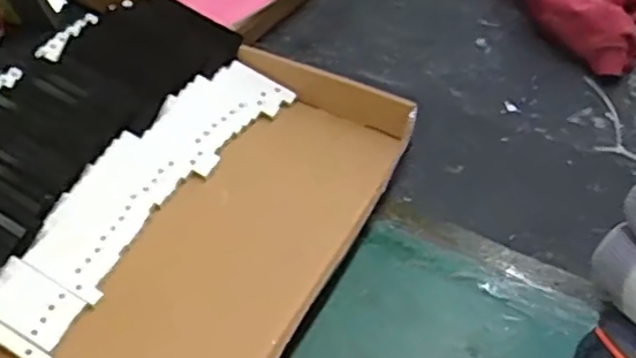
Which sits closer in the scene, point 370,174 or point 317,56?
point 370,174

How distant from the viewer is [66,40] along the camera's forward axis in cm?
69.2

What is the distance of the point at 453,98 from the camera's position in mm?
717

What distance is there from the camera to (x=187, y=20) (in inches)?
28.36

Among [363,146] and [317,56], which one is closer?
[363,146]

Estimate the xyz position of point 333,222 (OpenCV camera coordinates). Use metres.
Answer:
(0.013, 0.038, 0.570)

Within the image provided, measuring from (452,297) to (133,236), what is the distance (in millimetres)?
282

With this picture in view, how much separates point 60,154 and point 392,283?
1.069ft

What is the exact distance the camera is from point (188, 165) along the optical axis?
2.098 feet

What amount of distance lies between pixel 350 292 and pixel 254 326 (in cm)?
8.5

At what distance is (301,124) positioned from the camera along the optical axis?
0.674m

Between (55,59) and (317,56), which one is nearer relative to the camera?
(55,59)

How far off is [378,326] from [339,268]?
0.057 m

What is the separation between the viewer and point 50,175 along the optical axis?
601 mm

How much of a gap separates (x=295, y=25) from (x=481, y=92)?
23.7 cm

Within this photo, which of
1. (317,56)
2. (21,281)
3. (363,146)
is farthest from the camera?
(317,56)

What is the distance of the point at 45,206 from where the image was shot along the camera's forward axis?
1.896ft

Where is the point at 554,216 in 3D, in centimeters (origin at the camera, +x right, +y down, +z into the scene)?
(20.9, 3.4, 59.6)

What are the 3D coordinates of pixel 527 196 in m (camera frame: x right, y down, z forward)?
(0.194, 0.017, 0.627)

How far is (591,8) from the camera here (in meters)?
0.693

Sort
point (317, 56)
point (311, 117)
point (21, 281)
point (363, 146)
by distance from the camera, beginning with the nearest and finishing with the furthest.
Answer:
point (21, 281), point (363, 146), point (311, 117), point (317, 56)

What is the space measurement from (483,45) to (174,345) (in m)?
0.476

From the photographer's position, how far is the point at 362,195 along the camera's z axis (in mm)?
577
